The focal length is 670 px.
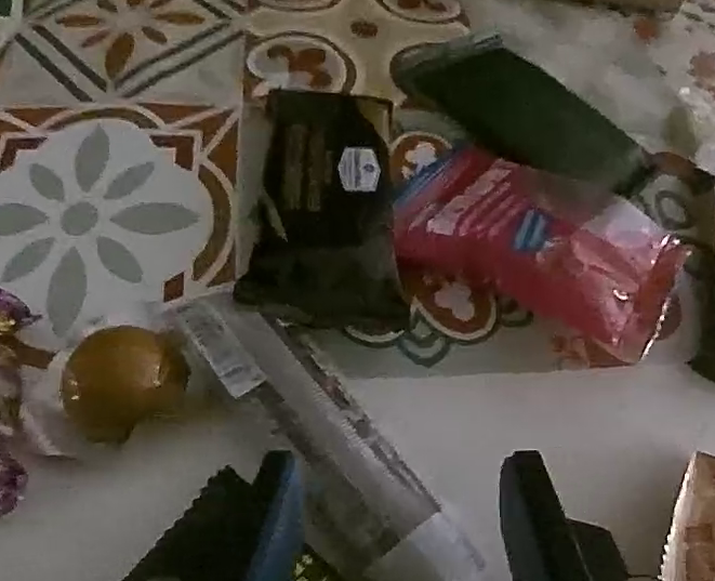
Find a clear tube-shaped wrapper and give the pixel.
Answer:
(367,464)

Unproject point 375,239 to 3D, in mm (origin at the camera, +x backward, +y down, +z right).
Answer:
(-163, -12, 4)

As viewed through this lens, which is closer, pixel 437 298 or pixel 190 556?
pixel 190 556

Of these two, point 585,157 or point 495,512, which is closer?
point 495,512

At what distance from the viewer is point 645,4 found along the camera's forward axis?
29.2cm

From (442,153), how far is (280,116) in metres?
0.053

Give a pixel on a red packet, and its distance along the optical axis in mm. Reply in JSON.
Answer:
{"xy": [540, 259], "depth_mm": 156}

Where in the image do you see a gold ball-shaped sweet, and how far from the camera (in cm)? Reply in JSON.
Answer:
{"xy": [118, 394], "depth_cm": 13.2}

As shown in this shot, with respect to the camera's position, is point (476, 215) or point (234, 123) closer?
point (476, 215)

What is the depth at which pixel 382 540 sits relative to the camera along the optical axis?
12.3 centimetres

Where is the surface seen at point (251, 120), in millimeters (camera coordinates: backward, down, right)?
(-205, -54, -34)

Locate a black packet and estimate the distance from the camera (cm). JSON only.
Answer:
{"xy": [323, 205], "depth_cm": 16.7}

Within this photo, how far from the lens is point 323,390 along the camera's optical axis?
0.138m

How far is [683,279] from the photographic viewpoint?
0.195 metres

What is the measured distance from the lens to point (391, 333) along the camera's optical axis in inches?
6.60

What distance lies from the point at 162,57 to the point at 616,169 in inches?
6.28

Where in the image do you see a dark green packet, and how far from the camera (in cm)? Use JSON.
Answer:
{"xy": [518, 107], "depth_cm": 21.5}

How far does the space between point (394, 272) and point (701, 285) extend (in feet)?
0.357

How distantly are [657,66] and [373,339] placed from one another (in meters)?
0.206

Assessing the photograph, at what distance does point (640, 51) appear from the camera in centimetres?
27.8

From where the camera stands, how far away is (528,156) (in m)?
0.203

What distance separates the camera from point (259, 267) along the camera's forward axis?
0.500 ft
